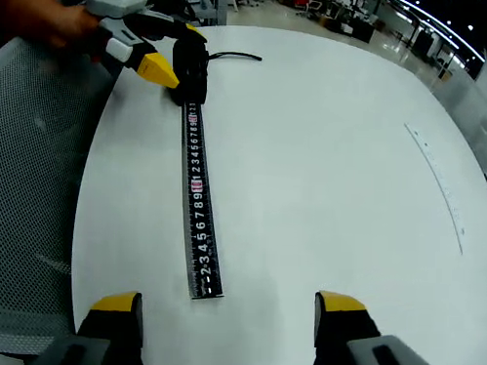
- Estimate the tape measure at (x=203, y=266)'s real width, not how big it looks in the image.
a: 43 mm b: 25 mm c: 75 mm
- b
